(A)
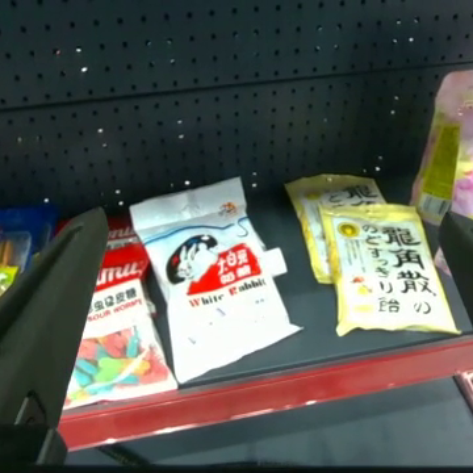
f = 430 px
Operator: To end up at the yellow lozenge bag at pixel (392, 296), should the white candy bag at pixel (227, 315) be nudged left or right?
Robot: Right
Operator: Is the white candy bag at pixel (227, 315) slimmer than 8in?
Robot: Yes
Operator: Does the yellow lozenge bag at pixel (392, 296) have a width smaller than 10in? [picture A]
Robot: Yes
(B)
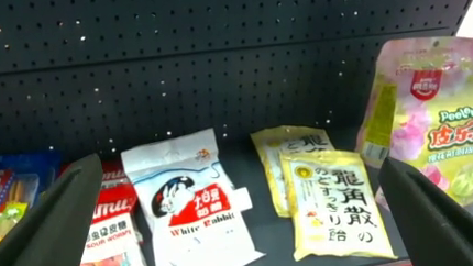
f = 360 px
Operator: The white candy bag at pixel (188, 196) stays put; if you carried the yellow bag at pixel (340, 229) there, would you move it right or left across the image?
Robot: Left
